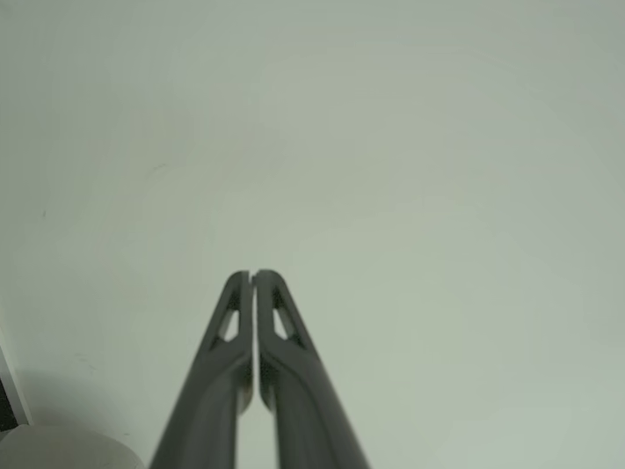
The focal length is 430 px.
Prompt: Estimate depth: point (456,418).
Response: 86.4 centimetres

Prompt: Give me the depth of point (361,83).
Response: 56.5 centimetres

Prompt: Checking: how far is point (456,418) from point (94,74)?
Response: 86.1 centimetres

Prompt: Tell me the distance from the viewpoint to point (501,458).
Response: 93.0 centimetres

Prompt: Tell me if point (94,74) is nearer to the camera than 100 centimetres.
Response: yep

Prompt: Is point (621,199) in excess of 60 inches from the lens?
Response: nope

